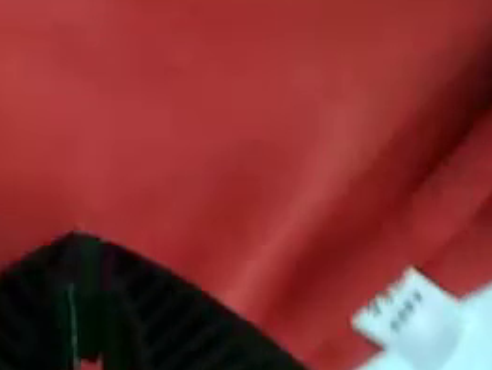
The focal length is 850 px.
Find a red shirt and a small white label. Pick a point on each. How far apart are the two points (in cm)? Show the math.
Red shirt: at (161, 27), depth ≈ 13.2 cm
Small white label: at (410, 319), depth ≈ 15.3 cm
Difference across the image ≈ 6.7 cm
Depth difference = 15.3 − 13.2 = 2.1 cm
Straight-line distance = √(difference across the image² + depth difference²) = √(6.7² + 2.1²) = 7.0 cm
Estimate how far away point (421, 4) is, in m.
0.130
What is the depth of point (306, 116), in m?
0.137
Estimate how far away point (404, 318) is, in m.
0.153
